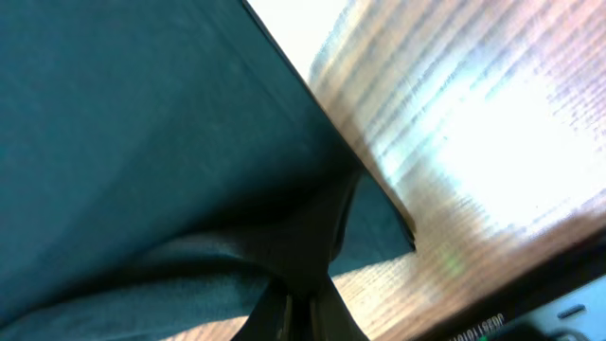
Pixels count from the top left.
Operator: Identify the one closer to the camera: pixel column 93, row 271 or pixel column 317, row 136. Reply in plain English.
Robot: It looks like pixel column 317, row 136 is nearer.
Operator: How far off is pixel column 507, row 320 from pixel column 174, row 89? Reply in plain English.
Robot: That's roughly 27.1 centimeters.
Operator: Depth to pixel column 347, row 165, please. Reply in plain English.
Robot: I'd estimate 18.5 centimeters.
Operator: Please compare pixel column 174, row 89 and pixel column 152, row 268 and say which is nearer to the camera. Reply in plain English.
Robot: Pixel column 174, row 89 sits closer.
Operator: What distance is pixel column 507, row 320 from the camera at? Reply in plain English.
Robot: 21.7 centimeters.
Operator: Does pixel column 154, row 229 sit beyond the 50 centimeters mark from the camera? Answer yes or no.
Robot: no
